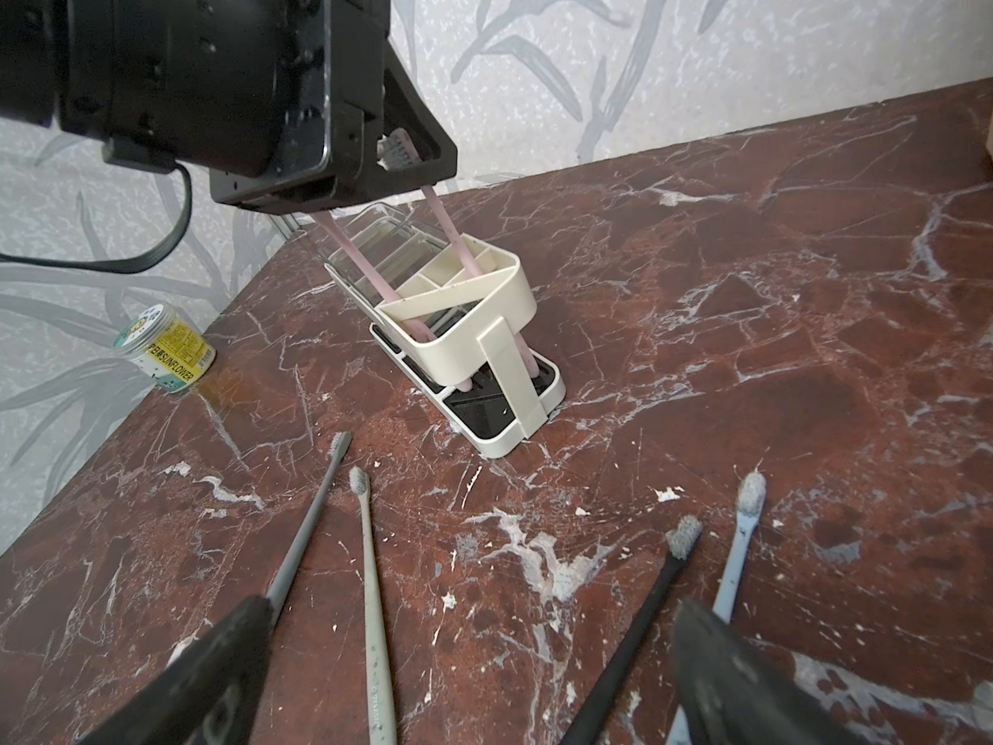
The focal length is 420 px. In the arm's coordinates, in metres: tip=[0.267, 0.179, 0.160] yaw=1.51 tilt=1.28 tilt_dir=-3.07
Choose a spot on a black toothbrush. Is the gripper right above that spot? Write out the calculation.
Black toothbrush: pixel (594, 717)
Going straight down, the gripper lands at: (597, 721)
Gap right in the picture ≈ 0.000 m
Gap up in the picture ≈ 0.001 m
Picture right, in the arm's axes = (cos(yaw), sin(yaw)) = (cos(1.51), sin(1.51)) = (0.061, 0.998)
Picture up, in the arm's axes = (-sin(yaw), cos(yaw)) = (-0.998, 0.061)
Move = gap right × picture right + gap up × picture up = 0.000 × (0.061, 0.998) + 0.001 × (-0.998, 0.061) = (-0.001, 0.000) m
Target = tip + move = (0.267, 0.179) + (-0.001, 0.000) = (0.266, 0.179) m
Distance to move = √((-0.001)² + 0.000²) = 0.001 m
Lined up (within 0.02 m)? 0.001 < 0.02, so yes
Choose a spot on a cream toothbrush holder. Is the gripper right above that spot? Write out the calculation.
Cream toothbrush holder: pixel (475, 311)
Going straight down, the gripper lands at: (597, 721)
Gap right in the picture ≈ -0.013 m
Gap up in the picture ≈ 0.158 m
Picture right, in the arm's axes = (cos(yaw), sin(yaw)) = (cos(1.51), sin(1.51)) = (0.061, 0.998)
Picture up, in the arm's axes = (-sin(yaw), cos(yaw)) = (-0.998, 0.061)
Move = gap right × picture right + gap up × picture up = -0.013 × (0.061, 0.998) + 0.158 × (-0.998, 0.061) = (-0.158, -0.003) m
Target = tip + move = (0.267, 0.179) + (-0.158, -0.003) = (0.109, 0.176) m
Distance to move = √((-0.158)² + (-0.003)²) = 0.158 m
Lined up (within 0.02 m)? 0.158 ≥ 0.02, so no
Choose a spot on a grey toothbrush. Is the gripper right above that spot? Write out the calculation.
Grey toothbrush: pixel (375, 653)
Going straight down, the gripper lands at: (597, 721)
Gap right in the picture ≈ -0.120 m
Gap up in the picture ≈ 0.035 m
Picture right, in the arm's axes = (cos(yaw), sin(yaw)) = (cos(1.51), sin(1.51)) = (0.061, 0.998)
Picture up, in the arm's axes = (-sin(yaw), cos(yaw)) = (-0.998, 0.061)
Move = gap right × picture right + gap up × picture up = -0.120 × (0.061, 0.998) + 0.035 × (-0.998, 0.061) = (-0.042, -0.118) m
Target = tip + move = (0.267, 0.179) + (-0.042, -0.118) = (0.225, 0.061) m
Distance to move = √((-0.042)² + (-0.118)²) = 0.125 m
Lined up (within 0.02 m)? 0.125 ≥ 0.02, so no
